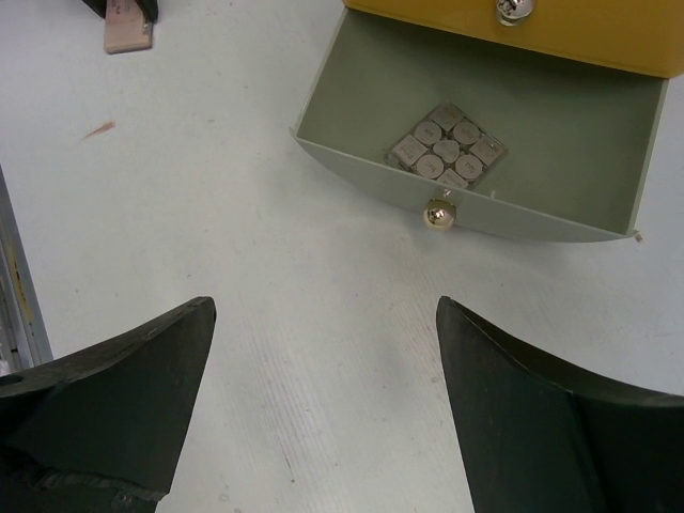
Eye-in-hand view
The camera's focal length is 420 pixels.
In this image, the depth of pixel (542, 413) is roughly 7 centimetres.
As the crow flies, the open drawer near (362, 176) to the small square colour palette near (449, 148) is 7 centimetres.
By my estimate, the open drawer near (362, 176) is 29 centimetres from the camera.
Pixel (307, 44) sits 39 centimetres from the camera.
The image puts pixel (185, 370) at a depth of 12 centimetres.
